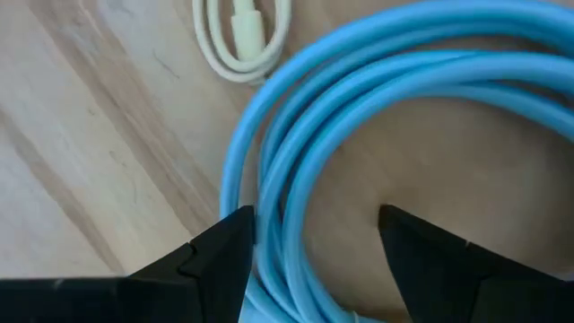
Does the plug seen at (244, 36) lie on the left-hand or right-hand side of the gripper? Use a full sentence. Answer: The plug seen at (244, 36) is positioned to the gripper's left.
